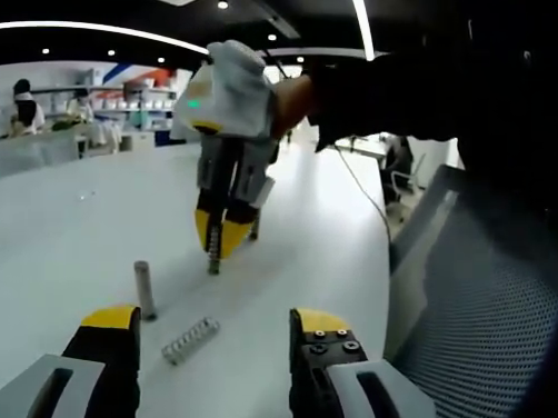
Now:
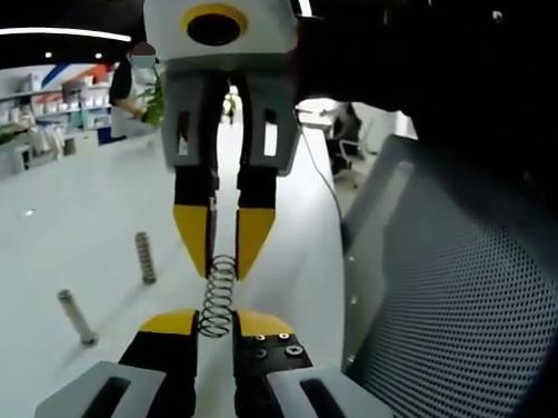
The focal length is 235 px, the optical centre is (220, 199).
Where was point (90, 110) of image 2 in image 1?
[149, 112]
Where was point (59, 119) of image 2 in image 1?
[117, 116]
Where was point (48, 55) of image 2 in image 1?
[111, 52]
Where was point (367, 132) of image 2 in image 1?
[419, 166]
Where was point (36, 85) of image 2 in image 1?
[97, 80]
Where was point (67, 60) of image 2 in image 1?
[129, 60]
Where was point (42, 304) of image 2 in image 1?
[101, 277]
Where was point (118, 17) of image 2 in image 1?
[183, 24]
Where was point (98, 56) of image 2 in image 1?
[161, 60]
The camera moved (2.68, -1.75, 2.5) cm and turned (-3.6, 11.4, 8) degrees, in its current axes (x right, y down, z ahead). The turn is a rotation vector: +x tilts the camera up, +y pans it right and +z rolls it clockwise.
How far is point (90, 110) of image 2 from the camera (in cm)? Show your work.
Match in image 1: (149, 112)
Lens distortion: too large to triangulate
Estimated depth ≈ 375.6 cm
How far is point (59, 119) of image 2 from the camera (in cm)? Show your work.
Match in image 1: (117, 116)
Lens distortion: too large to triangulate
Estimated depth ≈ 356.0 cm
